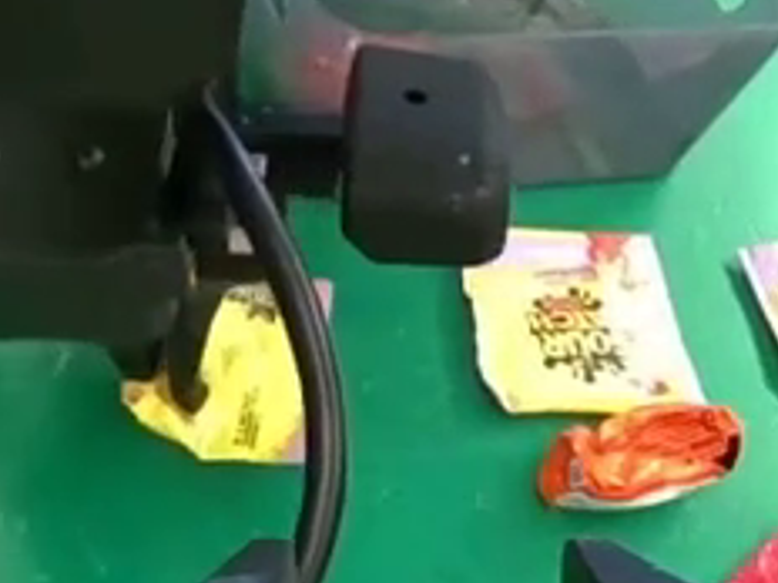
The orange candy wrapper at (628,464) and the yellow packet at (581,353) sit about two inches from each other.
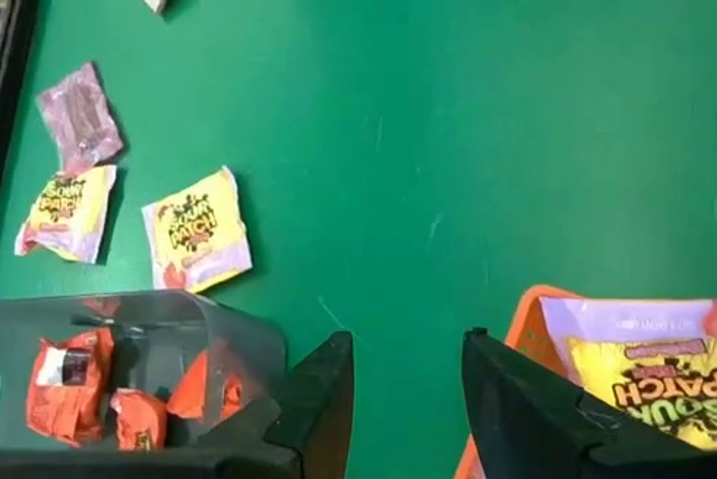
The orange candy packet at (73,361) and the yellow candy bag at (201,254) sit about four inches from each other.
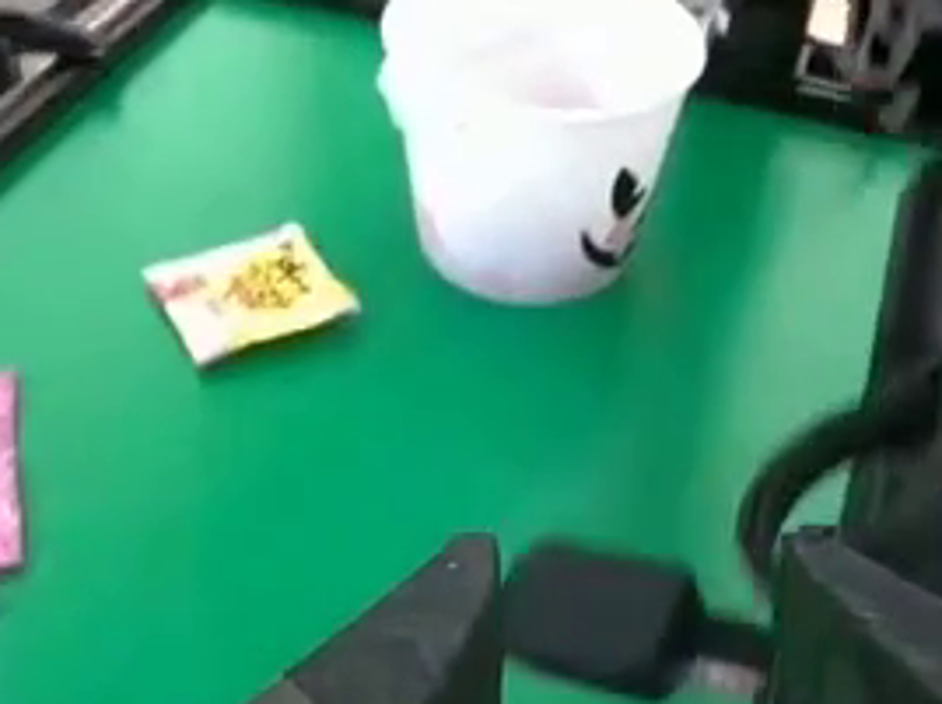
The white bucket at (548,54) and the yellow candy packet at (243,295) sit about eight inches from each other.
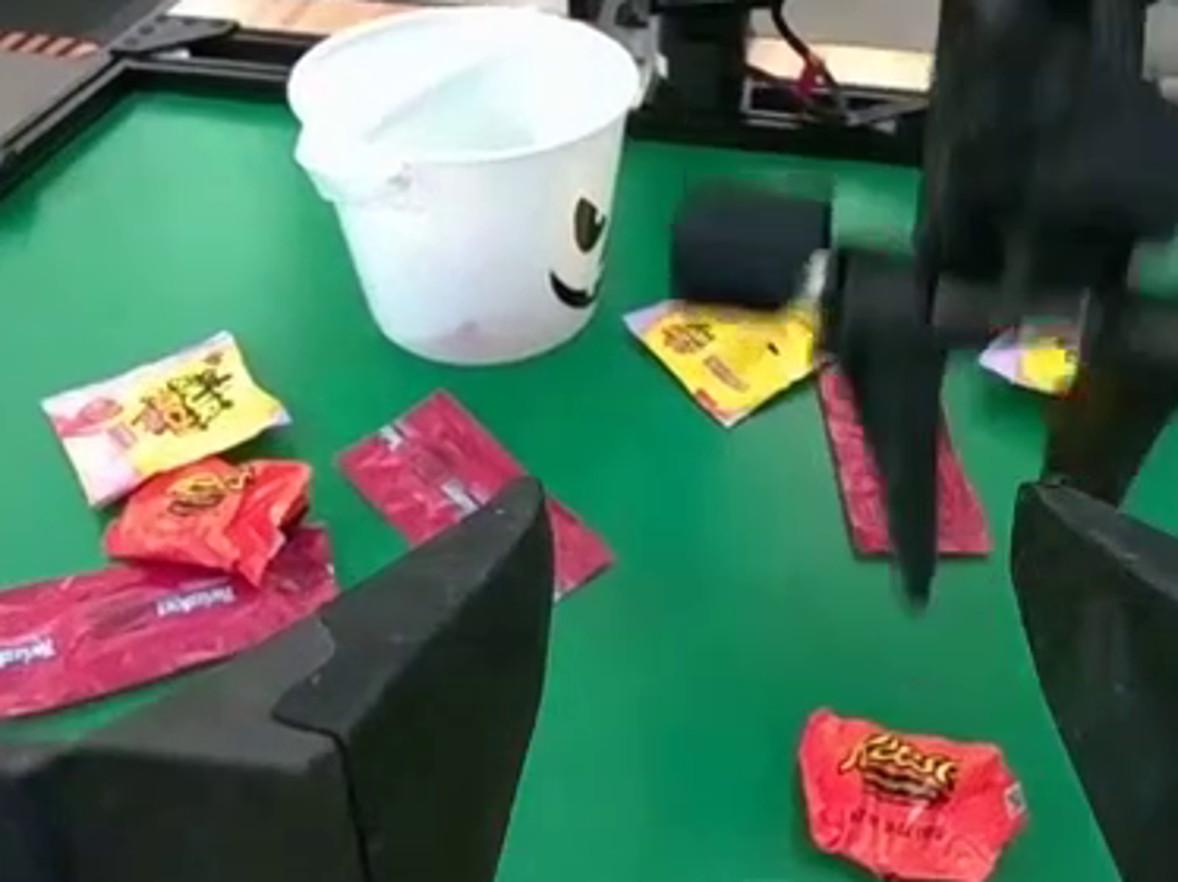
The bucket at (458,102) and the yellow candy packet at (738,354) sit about seven inches from each other.
